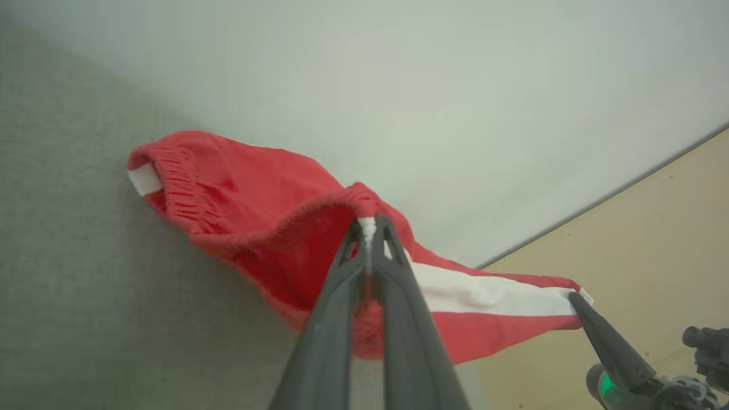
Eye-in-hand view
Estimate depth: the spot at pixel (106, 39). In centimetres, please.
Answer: 30.4
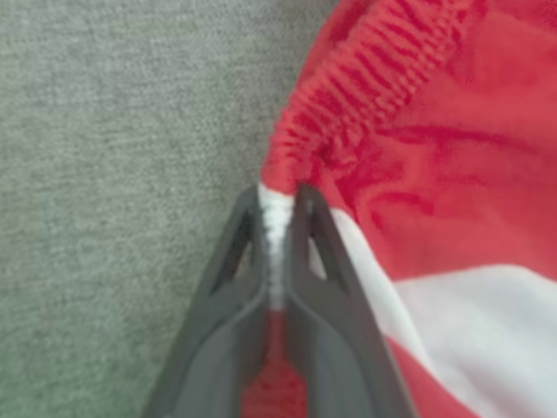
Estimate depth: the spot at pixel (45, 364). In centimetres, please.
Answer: 9.4
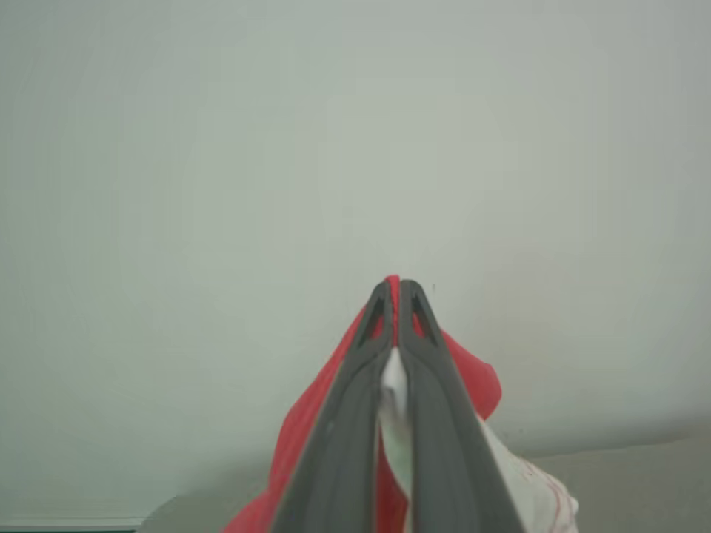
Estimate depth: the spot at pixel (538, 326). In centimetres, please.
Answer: 58.6
